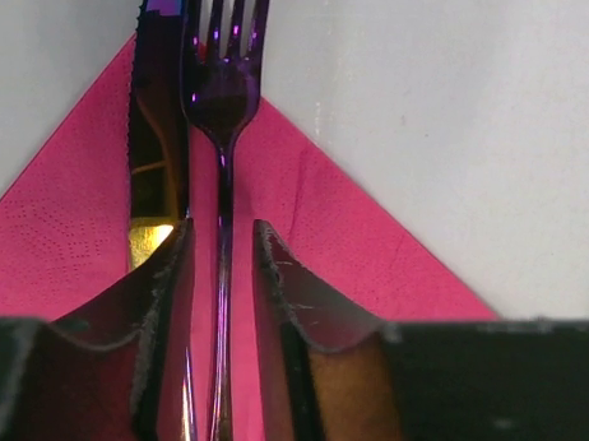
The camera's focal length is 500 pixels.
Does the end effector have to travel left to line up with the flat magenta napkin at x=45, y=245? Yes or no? Yes
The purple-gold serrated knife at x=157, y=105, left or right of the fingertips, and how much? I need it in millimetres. left 18
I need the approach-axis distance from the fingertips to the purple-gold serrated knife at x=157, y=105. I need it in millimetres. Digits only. 25
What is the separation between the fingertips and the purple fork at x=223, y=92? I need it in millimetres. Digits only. 41
